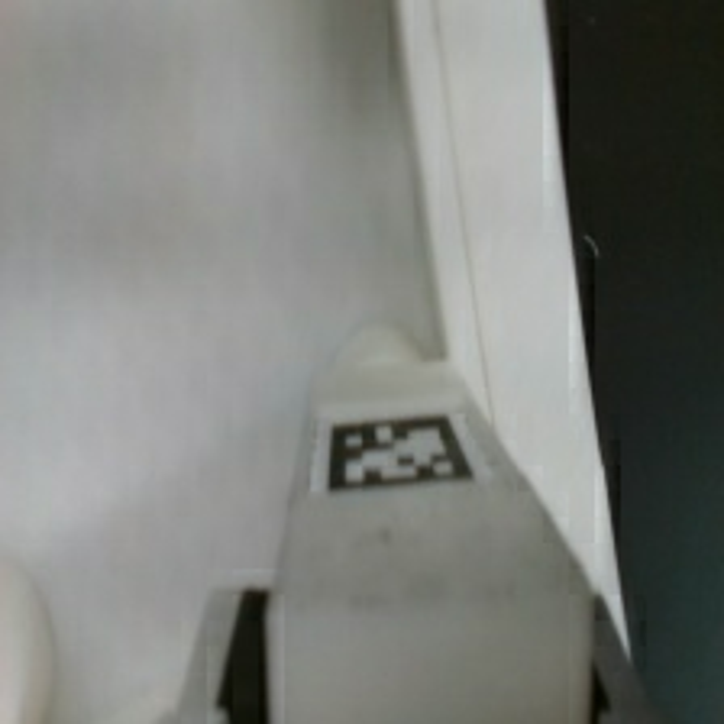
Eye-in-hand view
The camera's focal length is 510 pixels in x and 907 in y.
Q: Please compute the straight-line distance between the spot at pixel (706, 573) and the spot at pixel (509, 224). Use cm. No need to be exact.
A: They're about 9 cm apart.
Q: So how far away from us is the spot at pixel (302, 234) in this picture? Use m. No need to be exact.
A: Roughly 0.13 m.
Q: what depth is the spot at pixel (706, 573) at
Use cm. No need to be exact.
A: The camera is 14 cm from the spot at pixel (706, 573).
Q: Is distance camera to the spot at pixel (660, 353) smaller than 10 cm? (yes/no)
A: No.
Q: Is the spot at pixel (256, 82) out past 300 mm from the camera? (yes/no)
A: No.
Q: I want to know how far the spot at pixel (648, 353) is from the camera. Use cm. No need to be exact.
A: Somewhere near 14 cm.
